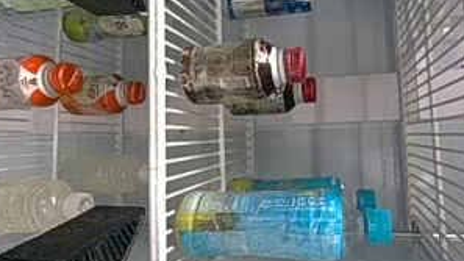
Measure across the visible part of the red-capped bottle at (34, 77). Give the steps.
True size ~ 6.1 cm
Edges: (34, 55), (34, 107)
Apparent size = 107 - 55 = 52 px
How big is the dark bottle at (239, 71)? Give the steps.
True size ~ 12.9 cm
Edges: (180, 79), (305, 63)
Apparent size = sqrt((305 - 180)**2 + (79 - 63)**2) = 126 px
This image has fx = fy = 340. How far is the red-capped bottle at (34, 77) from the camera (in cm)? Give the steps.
Depth = focal length * true size / apparent size = 340 * 6.1 / 52 = 39.9 cm
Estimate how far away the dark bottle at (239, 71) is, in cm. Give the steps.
Depth = focal length * true size / apparent size = 340 * 12.9 / 126 = 34.8 cm
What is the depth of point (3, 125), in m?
0.512
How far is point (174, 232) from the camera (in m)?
0.357
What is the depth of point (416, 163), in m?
0.550
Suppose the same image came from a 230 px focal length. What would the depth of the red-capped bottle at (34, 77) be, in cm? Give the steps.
Depth = focal length * true size / apparent size = 230 * 6.1 / 52 = 27.0 cm
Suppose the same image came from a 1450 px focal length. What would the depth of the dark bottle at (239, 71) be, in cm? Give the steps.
Depth = focal length * true size / apparent size = 1450 * 12.9 / 126 = 148.5 cm
